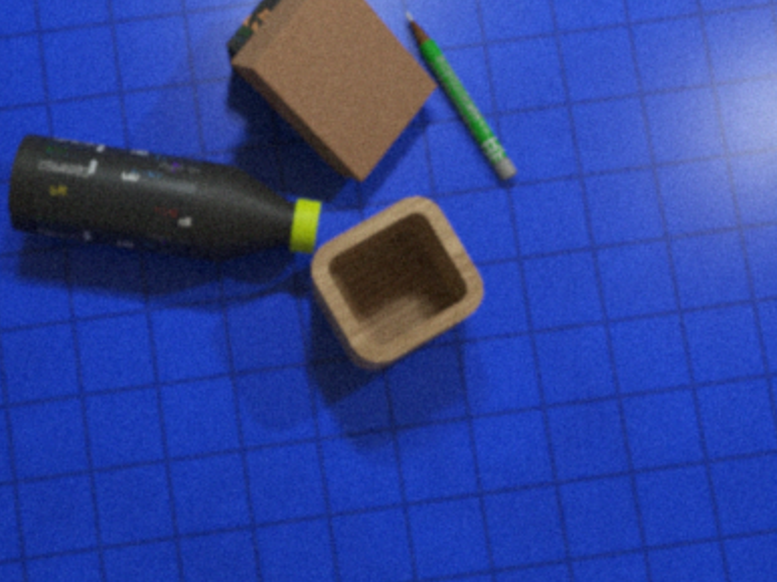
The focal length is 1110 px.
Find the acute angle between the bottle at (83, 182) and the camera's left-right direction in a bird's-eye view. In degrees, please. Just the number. 9
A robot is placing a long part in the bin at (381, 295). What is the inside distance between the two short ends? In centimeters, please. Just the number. 6.2
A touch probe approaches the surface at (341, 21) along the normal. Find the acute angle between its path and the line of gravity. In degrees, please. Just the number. 38
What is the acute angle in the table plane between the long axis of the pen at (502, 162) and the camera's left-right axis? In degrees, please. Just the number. 59
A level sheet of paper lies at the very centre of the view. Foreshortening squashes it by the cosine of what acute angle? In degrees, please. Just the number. 9
